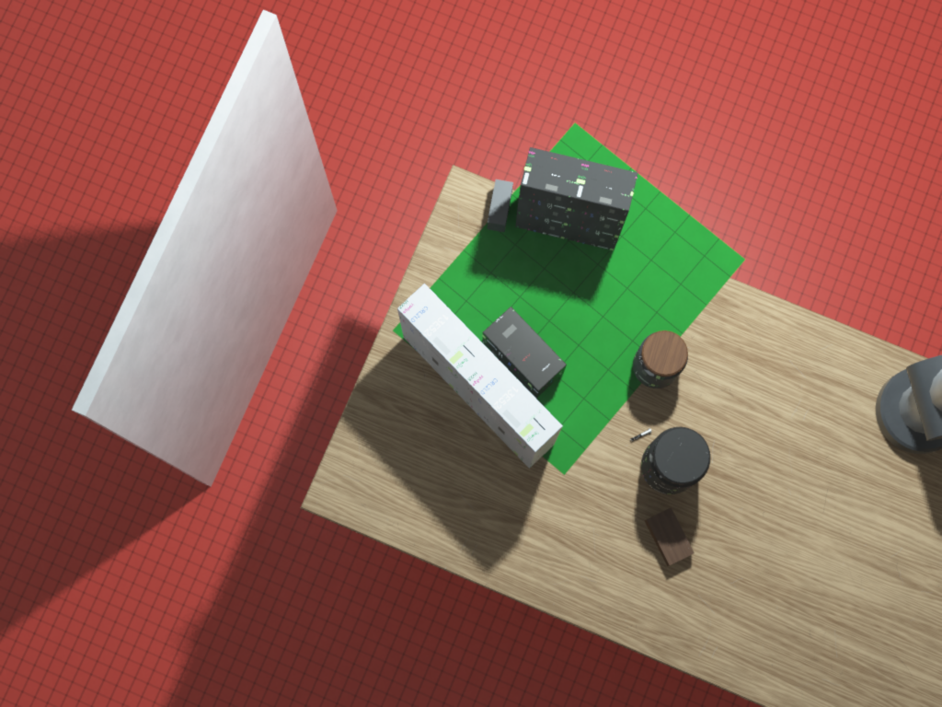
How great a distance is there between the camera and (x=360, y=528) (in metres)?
2.249

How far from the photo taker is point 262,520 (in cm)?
290.3

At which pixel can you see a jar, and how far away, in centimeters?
[660, 359], 218.7 centimeters

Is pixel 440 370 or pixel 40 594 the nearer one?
pixel 440 370

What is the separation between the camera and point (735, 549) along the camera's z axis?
224.4cm

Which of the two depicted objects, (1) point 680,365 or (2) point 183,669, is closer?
(1) point 680,365

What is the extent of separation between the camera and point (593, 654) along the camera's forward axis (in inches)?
112.43

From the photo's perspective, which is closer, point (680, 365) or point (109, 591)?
point (680, 365)

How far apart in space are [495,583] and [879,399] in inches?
25.78

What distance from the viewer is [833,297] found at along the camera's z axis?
117.65 inches

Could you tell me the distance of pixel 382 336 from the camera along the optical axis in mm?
2304

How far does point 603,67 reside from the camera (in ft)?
10.103

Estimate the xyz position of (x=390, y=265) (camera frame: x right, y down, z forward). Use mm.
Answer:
(-164, -179, 3000)

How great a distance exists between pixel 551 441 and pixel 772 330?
421mm

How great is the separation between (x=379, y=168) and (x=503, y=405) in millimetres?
1094

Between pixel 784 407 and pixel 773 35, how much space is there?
1.114 meters

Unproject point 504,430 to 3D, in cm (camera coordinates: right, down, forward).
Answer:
(4.9, 11.3, 215.6)

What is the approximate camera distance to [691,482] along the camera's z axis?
7.006 feet
